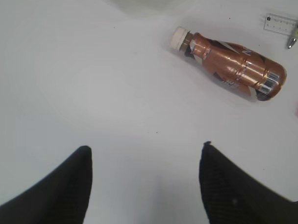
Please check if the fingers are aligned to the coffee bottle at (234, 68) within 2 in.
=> No.
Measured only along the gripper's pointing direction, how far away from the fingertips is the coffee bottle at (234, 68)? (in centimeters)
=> Around 22.4 cm to go.
